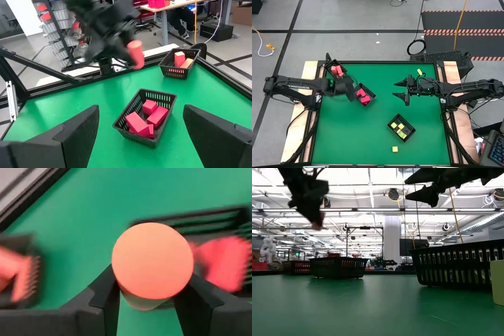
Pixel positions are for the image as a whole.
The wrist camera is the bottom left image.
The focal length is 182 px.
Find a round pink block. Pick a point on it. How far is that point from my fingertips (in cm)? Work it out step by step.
Where the fingertips would meet: pixel (148, 271), depth ≈ 11.0 cm
Round pink block: pixel (153, 261), depth ≈ 7.0 cm
Forward = object depth - fingertip depth = 7.0 - 11.0 = -4.0 cm
Right of the fingertips ≈ -0.2 cm
Down from the fingertips ≈ -1.1 cm
Total distance = √(forward² + right² + down²) = √((-4.0)² + (-0.2)² + (-1.1)²) = 4.2 cm
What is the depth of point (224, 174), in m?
0.29
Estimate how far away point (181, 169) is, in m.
0.31
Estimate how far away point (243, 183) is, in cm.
28.5
